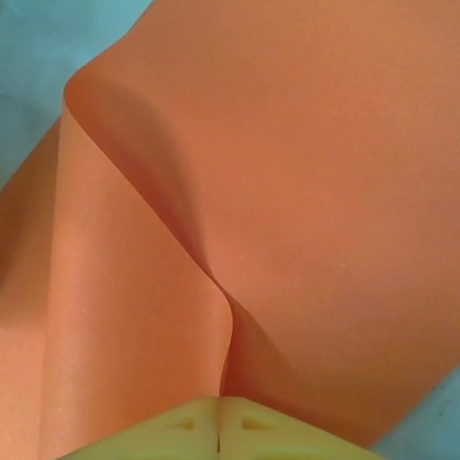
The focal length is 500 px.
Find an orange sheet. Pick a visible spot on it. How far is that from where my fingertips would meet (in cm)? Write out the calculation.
Where the fingertips would meet: pixel (221, 422), depth ≈ 9.3 cm
Orange sheet: pixel (349, 142), depth ≈ 9.2 cm
Forward = object depth - fingertip depth = 9.2 - 9.3 = -0.1 cm
Right of the fingertips ≈ 2.4 cm
Down from the fingertips ≈ -5.2 cm
Total distance = √(forward² + right² + down²) = √((-0.1)² + 2.4² + (-5.2)²) = 5.7 cm
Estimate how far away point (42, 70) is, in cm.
11.8
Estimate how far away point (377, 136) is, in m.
0.09
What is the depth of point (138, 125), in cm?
10.6
